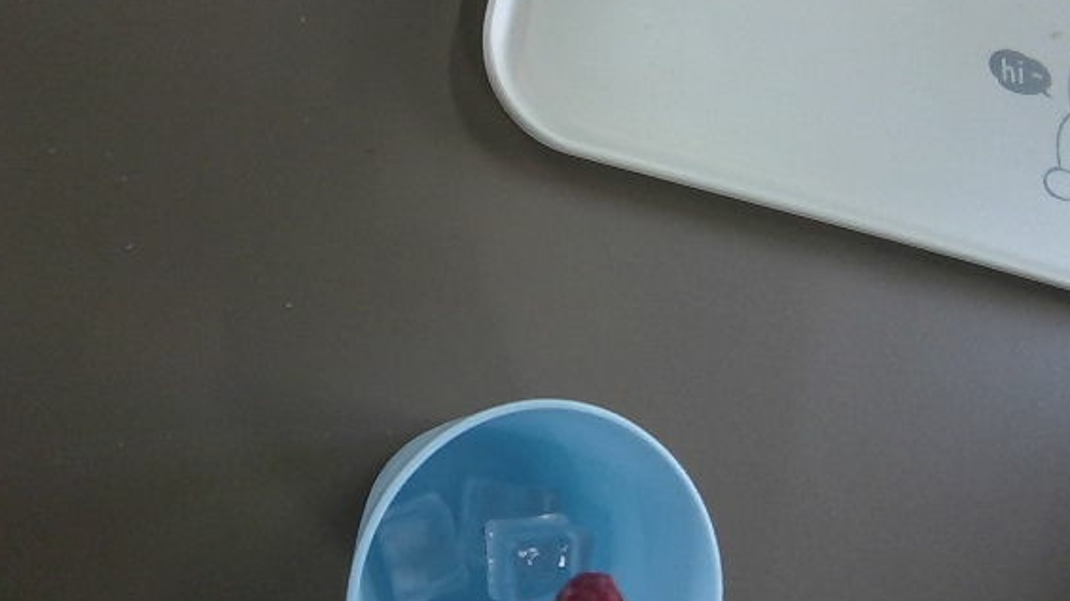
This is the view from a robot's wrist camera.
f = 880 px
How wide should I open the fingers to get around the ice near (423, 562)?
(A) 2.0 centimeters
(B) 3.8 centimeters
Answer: (A)
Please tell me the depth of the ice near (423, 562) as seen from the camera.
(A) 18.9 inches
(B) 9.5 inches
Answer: (B)
